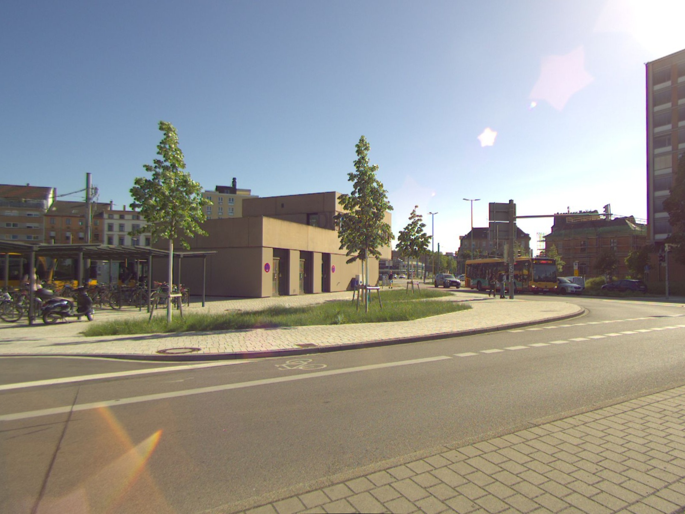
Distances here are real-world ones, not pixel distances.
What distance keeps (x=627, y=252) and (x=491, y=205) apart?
59659 millimetres

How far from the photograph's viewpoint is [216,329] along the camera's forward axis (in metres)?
10.9

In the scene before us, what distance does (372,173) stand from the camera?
1487 centimetres

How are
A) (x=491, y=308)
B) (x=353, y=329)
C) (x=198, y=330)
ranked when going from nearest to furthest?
(x=353, y=329) → (x=198, y=330) → (x=491, y=308)

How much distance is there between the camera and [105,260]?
25100 millimetres

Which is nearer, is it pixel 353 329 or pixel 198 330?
pixel 353 329

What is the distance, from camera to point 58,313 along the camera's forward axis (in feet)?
44.7

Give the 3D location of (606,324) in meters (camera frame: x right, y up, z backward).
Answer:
(7.10, -1.76, -11.10)

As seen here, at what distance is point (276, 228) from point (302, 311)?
449 inches

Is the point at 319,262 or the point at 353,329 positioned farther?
the point at 319,262

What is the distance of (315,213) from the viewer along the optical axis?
33.2m

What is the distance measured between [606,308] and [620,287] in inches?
832

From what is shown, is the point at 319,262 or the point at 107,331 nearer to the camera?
the point at 107,331

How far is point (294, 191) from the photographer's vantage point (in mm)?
34404

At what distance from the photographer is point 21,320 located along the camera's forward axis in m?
13.6

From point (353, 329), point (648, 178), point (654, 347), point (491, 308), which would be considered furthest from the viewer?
point (648, 178)

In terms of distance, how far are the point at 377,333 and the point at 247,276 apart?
54.4 ft

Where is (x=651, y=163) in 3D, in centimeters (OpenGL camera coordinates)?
(5425, 1569, -7241)

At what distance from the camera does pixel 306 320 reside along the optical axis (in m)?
12.7

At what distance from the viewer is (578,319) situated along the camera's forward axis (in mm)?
12774

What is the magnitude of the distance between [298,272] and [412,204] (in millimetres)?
8824

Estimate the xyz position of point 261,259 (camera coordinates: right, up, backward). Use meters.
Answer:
(-4.67, -0.16, -24.54)

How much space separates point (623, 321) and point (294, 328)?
31.2 feet
